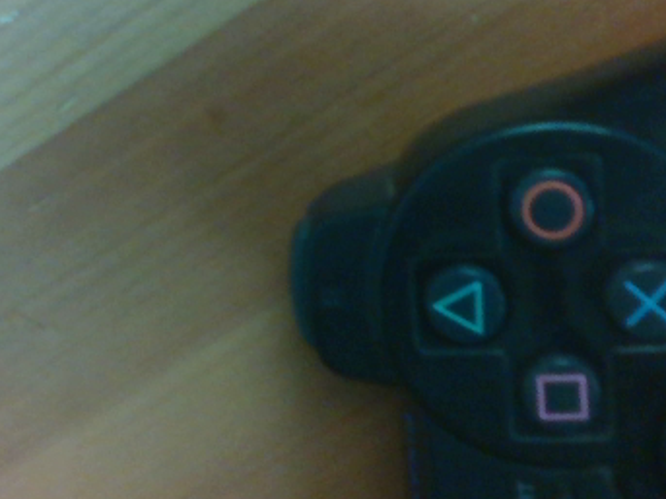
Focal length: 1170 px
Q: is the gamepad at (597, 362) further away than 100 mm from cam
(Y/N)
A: Y
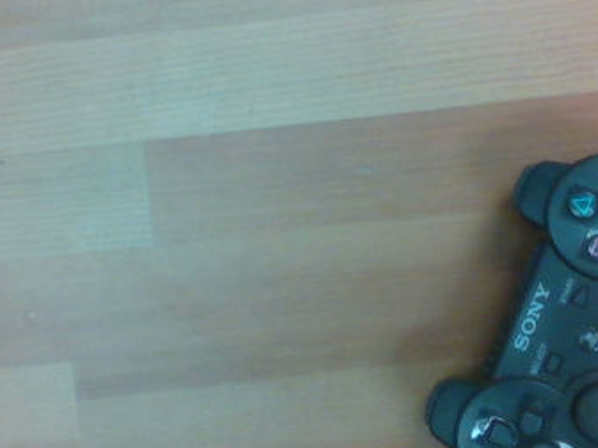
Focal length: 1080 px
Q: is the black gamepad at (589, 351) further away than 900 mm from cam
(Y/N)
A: N
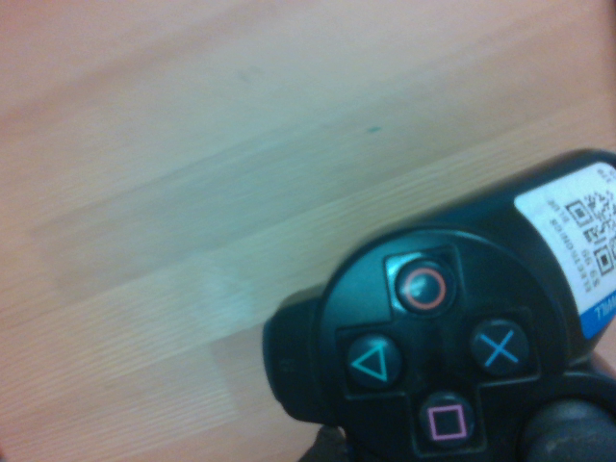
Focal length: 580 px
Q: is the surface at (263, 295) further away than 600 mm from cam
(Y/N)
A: N
